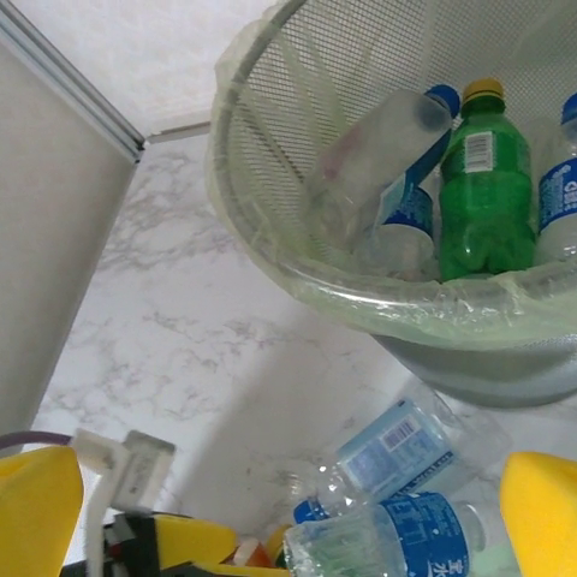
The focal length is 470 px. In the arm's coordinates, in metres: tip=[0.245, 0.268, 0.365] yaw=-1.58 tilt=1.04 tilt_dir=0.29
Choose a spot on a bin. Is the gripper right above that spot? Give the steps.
Bin: pixel (254, 228)
Going straight down, the gripper lands at: (500, 550)
Error right in the picture ≈ -0.053 m
Error up in the picture ≈ 0.126 m
Picture right, in the arm's axes = (cos(yaw), sin(yaw)) = (cos(-1.58), sin(-1.58)) = (-0.009, -1.000)
Picture up, in the arm's axes = (-sin(yaw), cos(yaw)) = (1.000, -0.009)
Move = error right · picture right + error up · picture up = -0.053 · (-0.009, -1.000) + 0.126 · (1.000, -0.009) = (0.126, 0.052) m
New position = tip + move = (0.245, 0.268) + (0.126, 0.052) = (0.371, 0.320) m
Length of the move = √(0.126² + 0.052²) = 0.136 m
Lined up (within 0.02 m)? 0.136 ≥ 0.02, so no
